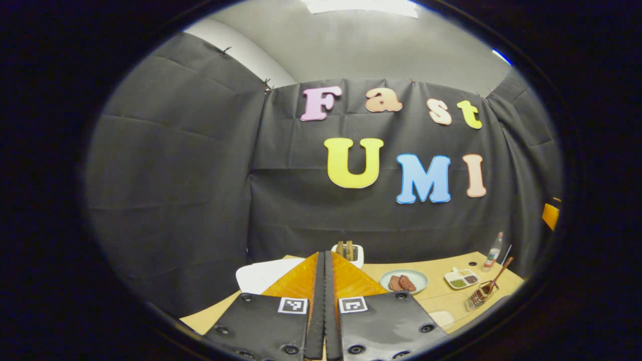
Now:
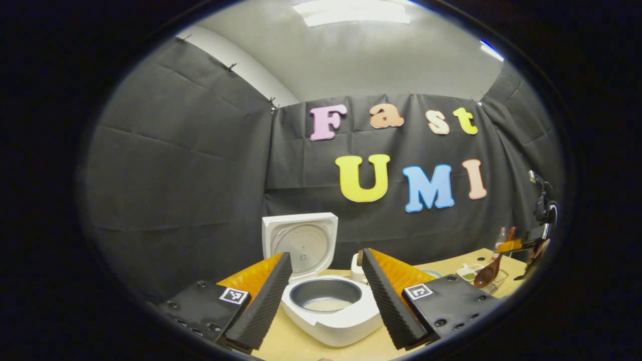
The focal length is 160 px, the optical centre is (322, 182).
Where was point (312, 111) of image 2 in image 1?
[305, 92]
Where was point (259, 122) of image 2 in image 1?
[250, 102]
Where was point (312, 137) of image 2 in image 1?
[302, 117]
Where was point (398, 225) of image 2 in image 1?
[387, 217]
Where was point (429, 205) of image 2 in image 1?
[423, 198]
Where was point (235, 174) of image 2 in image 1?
[219, 154]
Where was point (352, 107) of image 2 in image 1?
[348, 89]
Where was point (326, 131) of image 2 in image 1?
[317, 111]
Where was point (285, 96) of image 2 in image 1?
[282, 78]
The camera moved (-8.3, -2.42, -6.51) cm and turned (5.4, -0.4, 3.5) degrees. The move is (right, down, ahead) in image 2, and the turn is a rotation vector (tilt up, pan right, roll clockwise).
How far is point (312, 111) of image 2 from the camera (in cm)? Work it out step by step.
Same point in image 1: (305, 92)
Lens distortion: too large to triangulate
Depth by eye: about 126.3 cm
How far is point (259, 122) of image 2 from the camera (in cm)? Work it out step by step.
Same point in image 1: (250, 102)
Lens distortion: too large to triangulate
Depth by eye: about 118.1 cm
